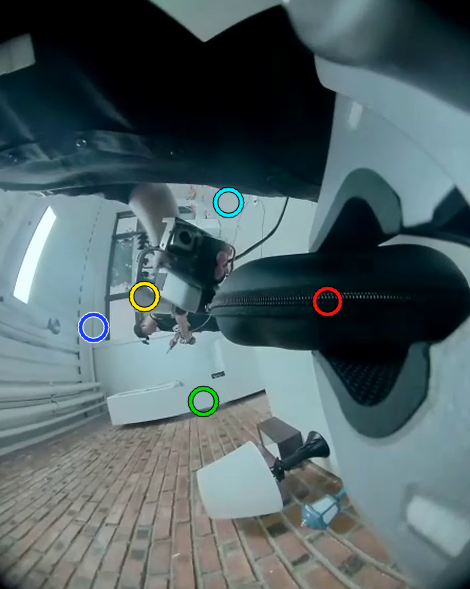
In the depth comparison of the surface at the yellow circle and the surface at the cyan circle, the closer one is the surface at the yellow circle.
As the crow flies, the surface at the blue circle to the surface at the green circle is 2.38 m.
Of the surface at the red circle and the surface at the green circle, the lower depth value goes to the surface at the red circle.
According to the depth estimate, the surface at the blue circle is 2.16 m from the camera.
